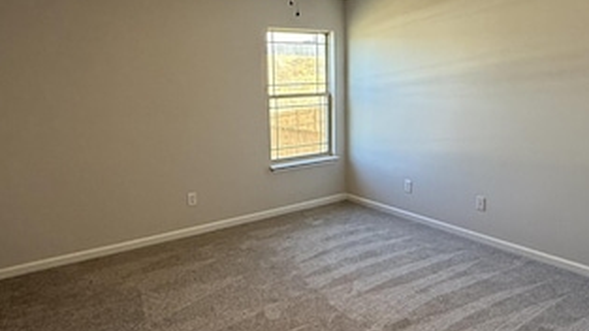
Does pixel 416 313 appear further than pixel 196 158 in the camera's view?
No

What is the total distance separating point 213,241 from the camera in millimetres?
4490

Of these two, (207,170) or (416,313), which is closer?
(416,313)

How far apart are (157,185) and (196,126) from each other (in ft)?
2.04

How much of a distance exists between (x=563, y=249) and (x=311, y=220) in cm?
234

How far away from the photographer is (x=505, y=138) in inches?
152

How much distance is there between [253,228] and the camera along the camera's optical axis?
4801 millimetres

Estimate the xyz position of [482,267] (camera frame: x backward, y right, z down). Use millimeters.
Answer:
(-3688, 1487, 794)

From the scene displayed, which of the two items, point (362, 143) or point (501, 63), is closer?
point (501, 63)

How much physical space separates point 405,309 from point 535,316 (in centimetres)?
81

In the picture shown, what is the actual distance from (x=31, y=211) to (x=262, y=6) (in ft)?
8.67

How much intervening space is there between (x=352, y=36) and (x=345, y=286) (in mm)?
2864

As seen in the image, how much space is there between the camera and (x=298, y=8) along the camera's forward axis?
16.1ft

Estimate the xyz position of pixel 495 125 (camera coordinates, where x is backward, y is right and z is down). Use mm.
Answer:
(-3920, 1721, -347)

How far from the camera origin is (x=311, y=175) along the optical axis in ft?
17.6

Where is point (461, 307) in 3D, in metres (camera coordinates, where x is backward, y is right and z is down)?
(-3.12, 1.11, 0.92)

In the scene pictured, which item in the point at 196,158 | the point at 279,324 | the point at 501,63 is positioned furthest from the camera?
the point at 196,158

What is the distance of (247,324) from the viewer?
307 centimetres

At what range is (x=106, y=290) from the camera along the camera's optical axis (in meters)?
3.63

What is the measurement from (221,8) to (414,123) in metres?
2.14

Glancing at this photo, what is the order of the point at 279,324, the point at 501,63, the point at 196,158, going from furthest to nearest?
the point at 196,158 → the point at 501,63 → the point at 279,324

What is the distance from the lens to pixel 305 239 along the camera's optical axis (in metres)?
4.43

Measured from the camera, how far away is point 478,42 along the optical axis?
3.91m
